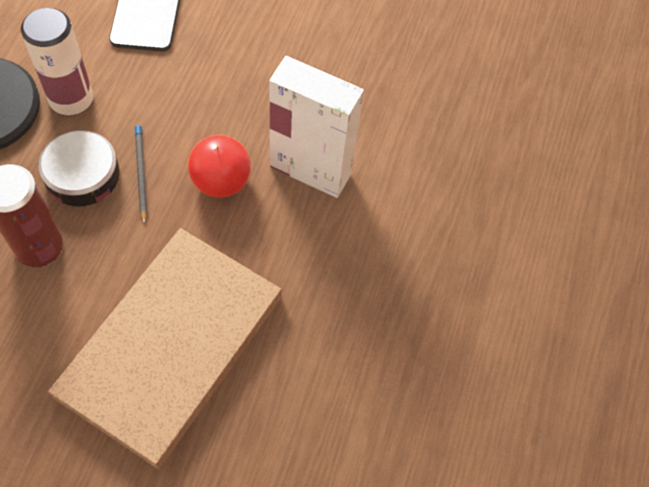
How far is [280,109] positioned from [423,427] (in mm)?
360

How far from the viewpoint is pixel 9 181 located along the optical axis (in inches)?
32.43

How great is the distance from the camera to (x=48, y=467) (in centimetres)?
83.6

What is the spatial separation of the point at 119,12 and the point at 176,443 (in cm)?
55.8

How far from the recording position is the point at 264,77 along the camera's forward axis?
3.482 ft

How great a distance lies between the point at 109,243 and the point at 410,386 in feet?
1.202

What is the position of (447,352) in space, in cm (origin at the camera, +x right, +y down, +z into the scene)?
(13.1, 11.7, 91.1)

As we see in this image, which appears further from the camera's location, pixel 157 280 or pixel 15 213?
pixel 157 280

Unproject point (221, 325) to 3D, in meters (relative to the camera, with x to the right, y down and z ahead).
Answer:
(-0.107, 0.085, 0.886)

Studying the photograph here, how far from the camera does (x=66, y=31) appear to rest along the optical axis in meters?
0.911

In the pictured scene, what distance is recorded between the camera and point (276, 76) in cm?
85.8

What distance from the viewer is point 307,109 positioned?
2.843ft

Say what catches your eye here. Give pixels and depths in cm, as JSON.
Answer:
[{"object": "can", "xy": [58, 60], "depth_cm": 92.7}]

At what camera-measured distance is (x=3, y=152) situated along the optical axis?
993 mm

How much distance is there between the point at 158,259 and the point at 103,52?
312 mm

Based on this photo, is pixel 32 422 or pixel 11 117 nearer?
pixel 32 422

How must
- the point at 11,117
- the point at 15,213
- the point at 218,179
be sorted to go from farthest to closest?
1. the point at 11,117
2. the point at 218,179
3. the point at 15,213

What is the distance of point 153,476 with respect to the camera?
83.7 centimetres
